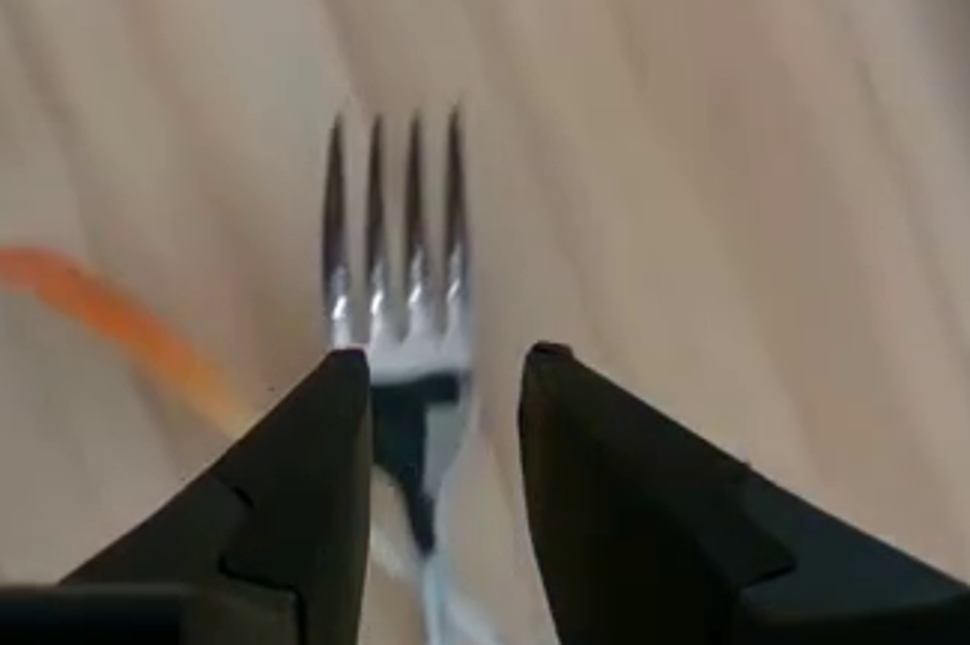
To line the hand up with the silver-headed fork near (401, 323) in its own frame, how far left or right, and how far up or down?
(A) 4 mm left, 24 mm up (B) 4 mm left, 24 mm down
(B) 4 mm left, 24 mm down
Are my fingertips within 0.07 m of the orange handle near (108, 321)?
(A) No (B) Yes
(A) No
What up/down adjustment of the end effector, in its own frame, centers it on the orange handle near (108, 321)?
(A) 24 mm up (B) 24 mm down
(B) 24 mm down
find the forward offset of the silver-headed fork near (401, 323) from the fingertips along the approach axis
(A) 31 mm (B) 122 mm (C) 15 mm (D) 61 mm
(D) 61 mm
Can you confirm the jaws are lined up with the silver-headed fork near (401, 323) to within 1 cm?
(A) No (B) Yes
(A) No
